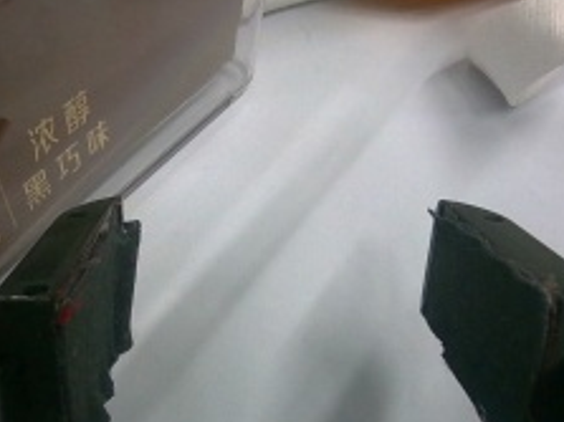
20 centimetres: is the point at (x=49, y=6) farther than that from the camera? Yes or no?
No.
Please report the distance between the lens and the point at (x=476, y=269). Answer in centimeters.
Approximately 7.7 centimetres.
Can you tell how far the point at (x=550, y=1) is from the camera, in centimeters?
Approximately 14.4 centimetres.
I want to know how far the point at (x=92, y=299) is from the point at (x=49, y=6). Answer in centimeters.
Approximately 4.9 centimetres.
Which would the camera see as farther away: the point at (x=158, y=6) or the point at (x=527, y=375)?
The point at (x=158, y=6).
